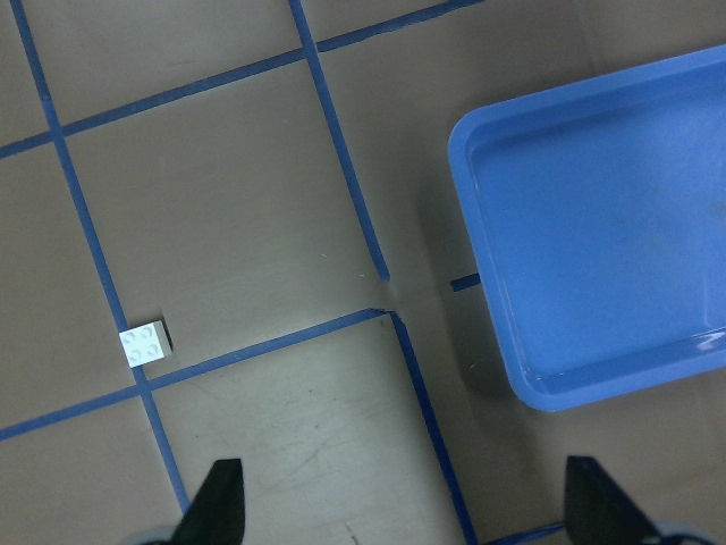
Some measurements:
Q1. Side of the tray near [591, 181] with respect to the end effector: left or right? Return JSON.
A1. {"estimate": "right"}

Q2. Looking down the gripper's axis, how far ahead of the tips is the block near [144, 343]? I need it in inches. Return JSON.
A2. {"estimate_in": 12.4}

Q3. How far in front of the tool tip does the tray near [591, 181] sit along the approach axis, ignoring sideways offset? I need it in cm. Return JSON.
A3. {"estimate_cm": 32.1}

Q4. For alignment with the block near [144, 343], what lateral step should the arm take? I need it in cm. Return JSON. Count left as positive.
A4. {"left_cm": 21.4}

